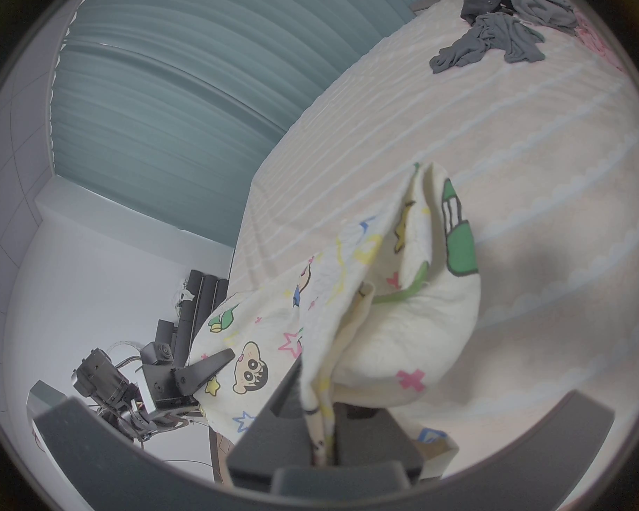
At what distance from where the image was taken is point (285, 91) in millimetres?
962

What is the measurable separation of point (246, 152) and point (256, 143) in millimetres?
133

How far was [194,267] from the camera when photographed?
185.9cm

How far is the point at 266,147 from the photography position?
130.7 cm

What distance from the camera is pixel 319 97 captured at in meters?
0.80

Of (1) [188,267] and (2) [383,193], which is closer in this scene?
(2) [383,193]

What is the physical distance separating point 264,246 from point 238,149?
48.36 inches

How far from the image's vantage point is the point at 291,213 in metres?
0.48

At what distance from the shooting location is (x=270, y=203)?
666 millimetres

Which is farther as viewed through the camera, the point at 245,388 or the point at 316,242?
the point at 316,242

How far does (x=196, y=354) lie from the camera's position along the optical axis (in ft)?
0.51

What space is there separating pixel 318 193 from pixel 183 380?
412mm

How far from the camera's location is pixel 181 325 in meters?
1.48

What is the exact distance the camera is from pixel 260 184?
92.6 cm

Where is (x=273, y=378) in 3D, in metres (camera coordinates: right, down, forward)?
(-0.043, 0.114, 0.145)

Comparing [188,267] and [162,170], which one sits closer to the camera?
[162,170]

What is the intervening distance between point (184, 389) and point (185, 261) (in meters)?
2.21

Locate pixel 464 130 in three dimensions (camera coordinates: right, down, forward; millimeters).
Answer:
(203, -174, 178)

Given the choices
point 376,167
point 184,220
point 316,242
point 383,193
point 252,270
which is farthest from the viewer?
point 184,220

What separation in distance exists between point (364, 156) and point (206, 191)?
179.2cm

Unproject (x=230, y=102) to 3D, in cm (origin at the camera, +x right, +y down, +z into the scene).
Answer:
(-62.7, -108.8, 95.2)

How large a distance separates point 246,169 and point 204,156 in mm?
395

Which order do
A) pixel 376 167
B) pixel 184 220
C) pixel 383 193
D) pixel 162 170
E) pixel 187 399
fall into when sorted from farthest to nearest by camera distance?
pixel 184 220
pixel 162 170
pixel 376 167
pixel 383 193
pixel 187 399
